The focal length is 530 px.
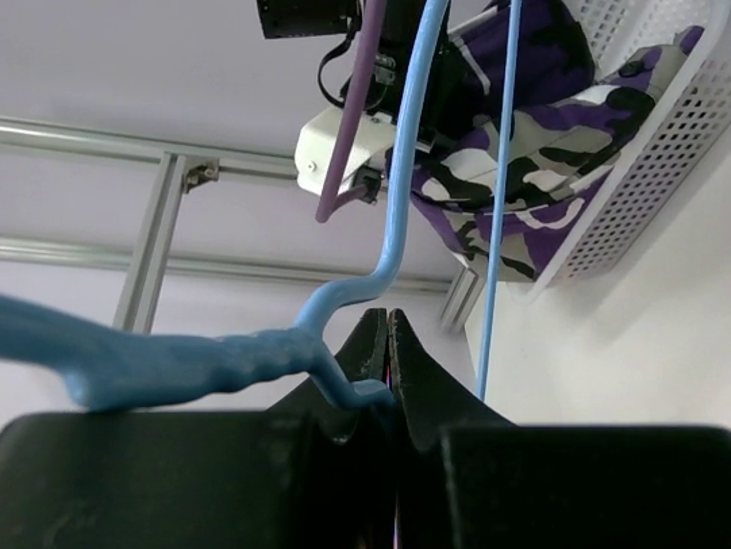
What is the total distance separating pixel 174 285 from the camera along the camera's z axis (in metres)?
0.95

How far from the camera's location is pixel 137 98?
0.72m

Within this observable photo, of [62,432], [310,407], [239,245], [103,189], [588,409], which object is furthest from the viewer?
[239,245]

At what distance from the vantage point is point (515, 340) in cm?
78.3

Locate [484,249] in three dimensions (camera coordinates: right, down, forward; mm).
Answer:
(113, -24, 495)

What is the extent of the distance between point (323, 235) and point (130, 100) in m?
0.37

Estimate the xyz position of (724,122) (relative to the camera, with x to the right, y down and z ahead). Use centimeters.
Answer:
(30.3, -12.8, 42.6)

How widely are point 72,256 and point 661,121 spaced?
3.002 ft

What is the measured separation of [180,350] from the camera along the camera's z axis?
6.6 centimetres

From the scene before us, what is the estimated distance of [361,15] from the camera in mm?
306

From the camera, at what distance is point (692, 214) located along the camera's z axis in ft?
1.53

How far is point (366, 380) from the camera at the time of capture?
95 mm

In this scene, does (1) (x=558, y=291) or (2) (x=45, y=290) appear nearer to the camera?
(1) (x=558, y=291)

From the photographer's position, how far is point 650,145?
41.3 centimetres

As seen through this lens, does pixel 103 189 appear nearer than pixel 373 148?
No

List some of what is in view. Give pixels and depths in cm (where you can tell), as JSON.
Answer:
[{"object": "basket", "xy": [670, 123], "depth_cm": 40.4}, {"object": "camouflage trousers", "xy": [524, 161], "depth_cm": 38.3}, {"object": "bare blue hanger", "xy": [146, 364]}]

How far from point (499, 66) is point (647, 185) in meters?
0.18

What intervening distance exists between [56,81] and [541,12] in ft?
2.03
